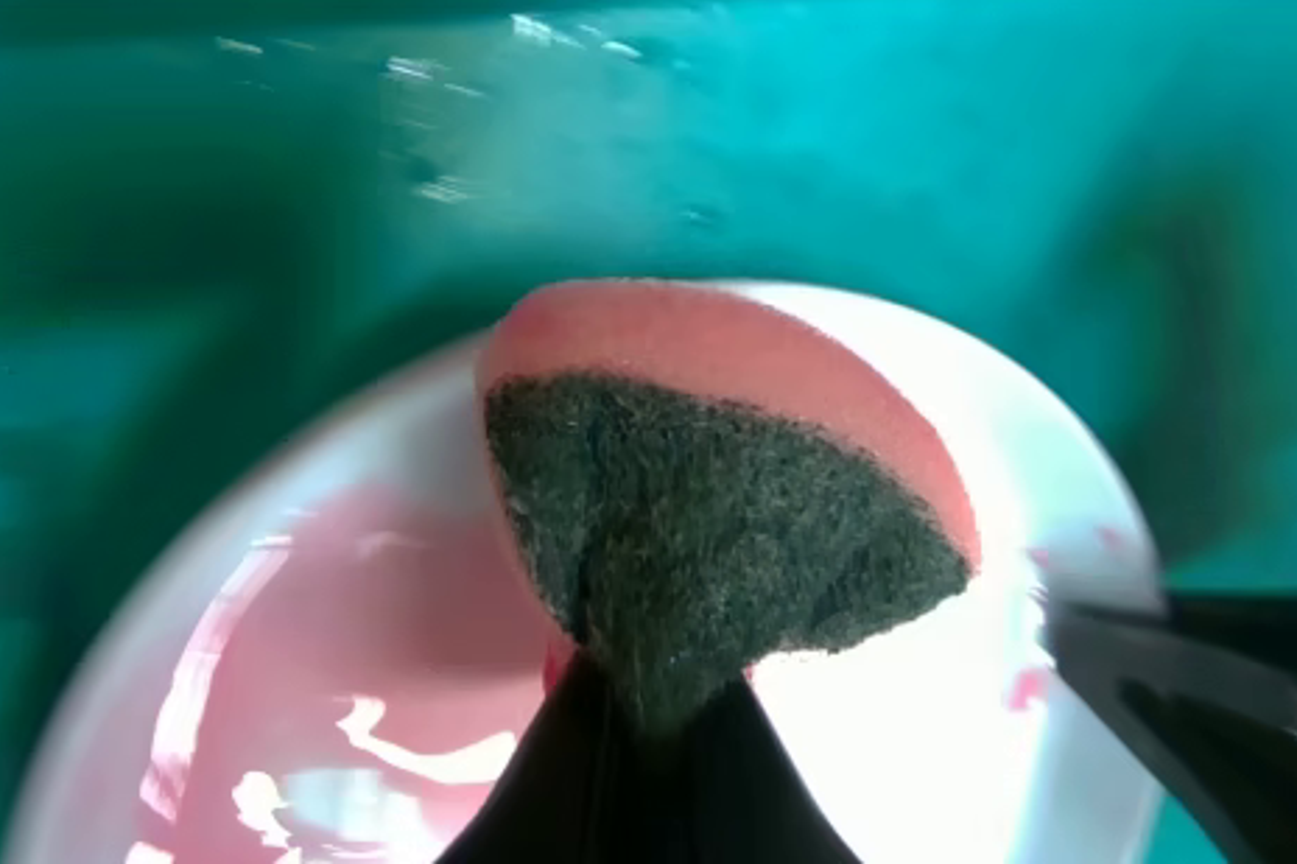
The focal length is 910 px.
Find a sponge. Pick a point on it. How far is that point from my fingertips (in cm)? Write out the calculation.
Where the fingertips would meet: at (640, 684), depth: about 9.5 cm
Sponge: at (736, 501), depth: about 8.2 cm
Forward = object depth - fingertip depth = 8.2 - 9.5 = -1.3 cm
Right of the fingertips: about 0.9 cm
Down from the fingertips: about -2.1 cm
Total distance = sqrt(forward^2 + right^2 + down^2) = sqrt((-1.3)^2 + 0.9^2 + (-2.1)^2) = 2.6 cm
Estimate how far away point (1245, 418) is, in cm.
18.6
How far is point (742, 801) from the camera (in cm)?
6.2
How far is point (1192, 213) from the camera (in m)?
0.170
